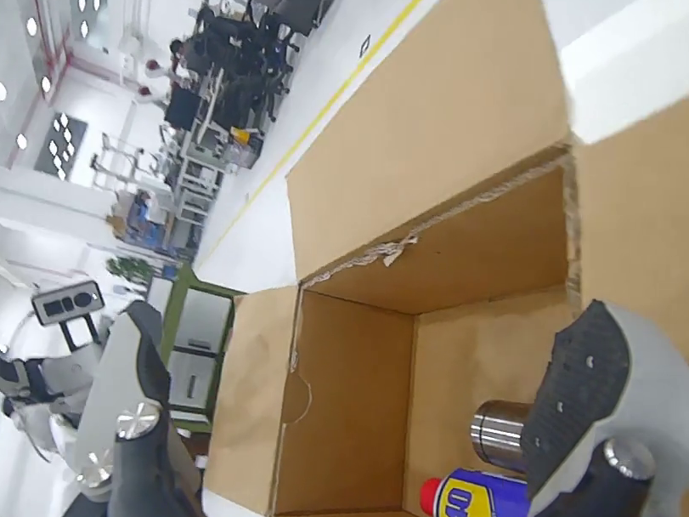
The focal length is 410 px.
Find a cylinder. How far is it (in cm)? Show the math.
Position in the image: (497, 421)
Opposite edges: (496, 465), (501, 400)
Size in the image = sqrt((501 - 496)^2 + (465 - 400)^2) = 65 px
Physical size ≈ 4.8 cm
Depth = focal length * physical size / size in the image = 410 * 4.8 / 65 = 30.3 cm
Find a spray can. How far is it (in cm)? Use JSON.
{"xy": [490, 505], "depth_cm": 27.8}
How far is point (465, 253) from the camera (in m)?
0.292
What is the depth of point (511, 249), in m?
0.278
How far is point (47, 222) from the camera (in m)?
4.821
